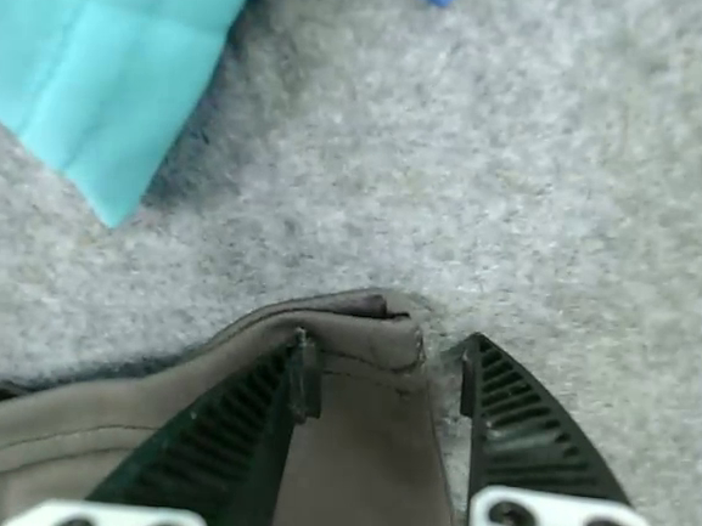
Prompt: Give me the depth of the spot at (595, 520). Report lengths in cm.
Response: 7.5 centimeters

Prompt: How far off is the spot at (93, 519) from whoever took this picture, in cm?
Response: 7.4 centimeters

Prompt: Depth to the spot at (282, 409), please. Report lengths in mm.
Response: 109 millimeters

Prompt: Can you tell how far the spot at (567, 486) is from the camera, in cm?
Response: 8.4 centimeters

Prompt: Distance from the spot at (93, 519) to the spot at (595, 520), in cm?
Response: 6.6 centimeters

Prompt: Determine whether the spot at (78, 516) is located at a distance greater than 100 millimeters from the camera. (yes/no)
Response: No

